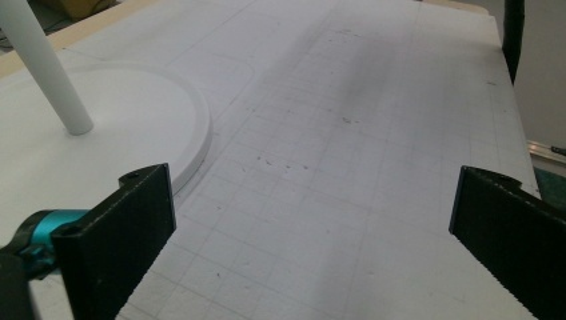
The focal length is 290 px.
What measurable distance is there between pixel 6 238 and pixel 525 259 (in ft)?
0.795

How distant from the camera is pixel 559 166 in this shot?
42.95 inches

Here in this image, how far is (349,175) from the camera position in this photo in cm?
23.4

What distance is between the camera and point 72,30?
37.8cm

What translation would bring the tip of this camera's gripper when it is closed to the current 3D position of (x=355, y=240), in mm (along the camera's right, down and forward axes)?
(39, 47, 81)

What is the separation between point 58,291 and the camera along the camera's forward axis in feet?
0.531

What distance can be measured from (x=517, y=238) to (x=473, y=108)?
0.290 metres

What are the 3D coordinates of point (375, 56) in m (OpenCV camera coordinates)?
(0.119, -0.134, 0.373)

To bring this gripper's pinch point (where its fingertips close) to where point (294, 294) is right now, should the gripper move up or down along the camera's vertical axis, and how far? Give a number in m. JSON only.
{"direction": "down", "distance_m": 0.071}

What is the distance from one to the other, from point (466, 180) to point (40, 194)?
243mm

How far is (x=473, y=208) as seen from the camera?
81 millimetres

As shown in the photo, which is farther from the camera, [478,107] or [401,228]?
[478,107]

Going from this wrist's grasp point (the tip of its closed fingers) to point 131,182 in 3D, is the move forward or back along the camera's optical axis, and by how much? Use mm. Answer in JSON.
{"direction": "back", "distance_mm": 31}

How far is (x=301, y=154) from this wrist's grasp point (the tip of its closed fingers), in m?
0.134

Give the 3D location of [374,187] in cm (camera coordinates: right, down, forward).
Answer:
(7.1, 2.1, 22.7)

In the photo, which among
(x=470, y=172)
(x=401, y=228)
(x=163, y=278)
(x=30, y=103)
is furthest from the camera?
(x=30, y=103)

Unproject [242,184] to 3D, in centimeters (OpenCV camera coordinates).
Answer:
(-3.1, 1.9, 22.1)

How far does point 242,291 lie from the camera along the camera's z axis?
0.552 feet

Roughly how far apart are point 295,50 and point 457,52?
0.728 ft

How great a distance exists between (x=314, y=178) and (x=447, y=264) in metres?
0.107

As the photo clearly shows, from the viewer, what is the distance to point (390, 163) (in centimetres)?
24.5

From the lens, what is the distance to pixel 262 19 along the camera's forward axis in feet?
1.422

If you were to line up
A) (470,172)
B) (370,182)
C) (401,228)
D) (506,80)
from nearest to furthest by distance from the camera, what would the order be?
(470,172)
(401,228)
(370,182)
(506,80)

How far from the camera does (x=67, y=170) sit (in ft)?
0.684

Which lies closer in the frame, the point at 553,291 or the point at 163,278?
the point at 553,291

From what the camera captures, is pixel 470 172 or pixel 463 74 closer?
pixel 470 172

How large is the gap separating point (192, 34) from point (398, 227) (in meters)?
0.349
